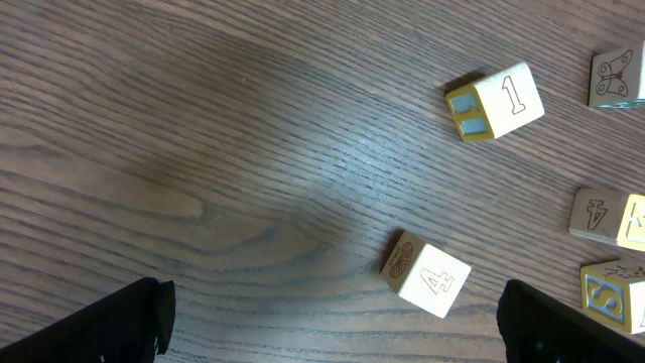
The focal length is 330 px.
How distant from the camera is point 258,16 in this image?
6.76 inches

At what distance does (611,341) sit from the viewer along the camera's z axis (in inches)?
2.42

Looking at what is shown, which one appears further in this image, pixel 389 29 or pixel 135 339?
pixel 389 29

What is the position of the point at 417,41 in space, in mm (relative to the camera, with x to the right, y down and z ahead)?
(53, -80, 184)

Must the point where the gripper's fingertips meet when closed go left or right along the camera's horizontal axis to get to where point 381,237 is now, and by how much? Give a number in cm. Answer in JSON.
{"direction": "right", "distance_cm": 3.5}

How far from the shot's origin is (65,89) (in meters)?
0.161

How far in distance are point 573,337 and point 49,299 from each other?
0.716ft

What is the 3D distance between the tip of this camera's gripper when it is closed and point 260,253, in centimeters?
9.2

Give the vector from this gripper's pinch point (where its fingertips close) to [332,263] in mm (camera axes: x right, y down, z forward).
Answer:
(6, 12, 91)

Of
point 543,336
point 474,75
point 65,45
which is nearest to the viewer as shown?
point 543,336

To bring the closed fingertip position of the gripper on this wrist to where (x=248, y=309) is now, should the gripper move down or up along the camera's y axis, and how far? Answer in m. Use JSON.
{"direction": "down", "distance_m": 0.037}

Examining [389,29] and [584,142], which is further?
[584,142]

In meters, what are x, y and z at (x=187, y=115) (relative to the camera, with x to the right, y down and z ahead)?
(-0.071, -0.035, 0.170)

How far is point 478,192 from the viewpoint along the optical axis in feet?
0.644

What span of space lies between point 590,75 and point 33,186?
12.60 inches

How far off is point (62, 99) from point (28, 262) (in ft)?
0.277

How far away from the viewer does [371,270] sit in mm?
190

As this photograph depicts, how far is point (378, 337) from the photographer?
19.4cm

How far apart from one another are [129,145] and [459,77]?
185 millimetres

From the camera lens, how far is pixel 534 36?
7.64 inches

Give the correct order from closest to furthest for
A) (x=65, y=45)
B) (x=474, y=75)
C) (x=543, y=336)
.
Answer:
(x=543, y=336), (x=65, y=45), (x=474, y=75)

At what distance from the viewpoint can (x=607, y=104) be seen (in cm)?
19.1

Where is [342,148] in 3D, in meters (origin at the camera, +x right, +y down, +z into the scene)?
(0.011, -0.019, 0.183)

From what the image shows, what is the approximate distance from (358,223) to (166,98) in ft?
0.401

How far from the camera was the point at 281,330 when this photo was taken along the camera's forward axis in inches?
7.29

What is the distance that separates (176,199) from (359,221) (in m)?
0.100

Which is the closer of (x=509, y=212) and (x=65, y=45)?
(x=65, y=45)
